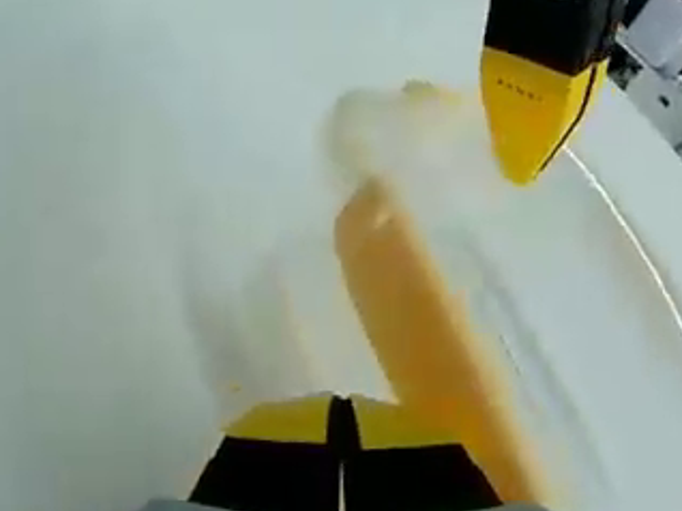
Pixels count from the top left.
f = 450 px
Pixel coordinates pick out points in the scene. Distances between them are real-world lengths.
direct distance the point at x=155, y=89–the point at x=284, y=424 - 6.5 inches
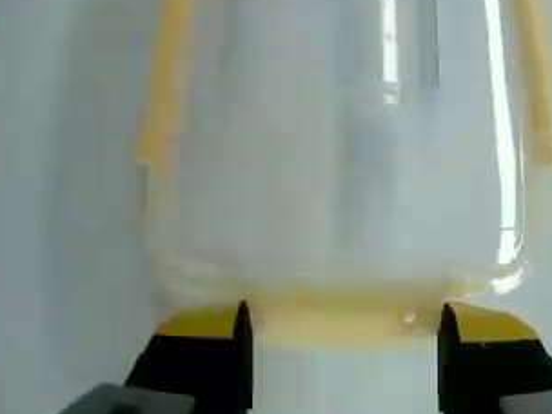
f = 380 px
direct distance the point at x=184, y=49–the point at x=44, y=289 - 7.3 inches
